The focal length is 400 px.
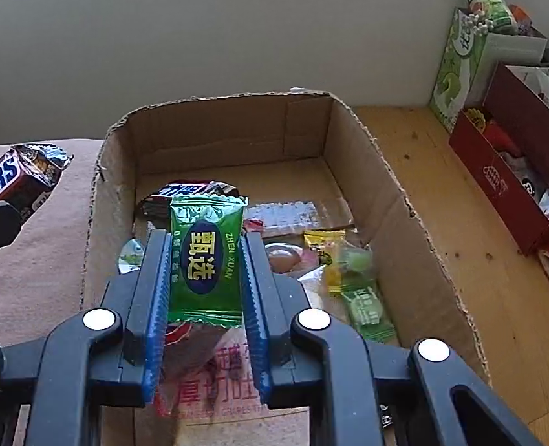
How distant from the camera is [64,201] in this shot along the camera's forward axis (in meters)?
0.277

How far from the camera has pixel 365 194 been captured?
26.3 centimetres

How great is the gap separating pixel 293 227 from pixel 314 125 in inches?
3.25

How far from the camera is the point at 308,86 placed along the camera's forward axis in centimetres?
75.8

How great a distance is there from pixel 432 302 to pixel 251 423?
4.24 inches

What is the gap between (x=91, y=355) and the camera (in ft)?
0.232

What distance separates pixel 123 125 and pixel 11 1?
0.531 meters

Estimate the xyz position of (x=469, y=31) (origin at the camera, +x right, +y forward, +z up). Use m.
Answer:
(0.387, 0.630, 0.333)

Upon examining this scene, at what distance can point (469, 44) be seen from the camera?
0.641 m

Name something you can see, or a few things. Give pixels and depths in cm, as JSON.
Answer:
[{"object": "cardboard box", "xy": [328, 123], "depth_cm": 29.8}]

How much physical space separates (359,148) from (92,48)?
58.1 cm

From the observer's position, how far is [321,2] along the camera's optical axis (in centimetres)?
62.2

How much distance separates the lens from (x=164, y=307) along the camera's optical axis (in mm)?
94

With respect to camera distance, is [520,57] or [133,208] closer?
[133,208]

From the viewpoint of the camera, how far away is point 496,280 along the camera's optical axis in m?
0.553

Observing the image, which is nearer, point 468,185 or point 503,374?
point 503,374

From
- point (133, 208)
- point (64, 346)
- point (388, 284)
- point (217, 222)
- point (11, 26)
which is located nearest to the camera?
point (64, 346)

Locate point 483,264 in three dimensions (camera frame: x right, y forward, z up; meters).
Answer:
(0.333, 0.573, -0.079)
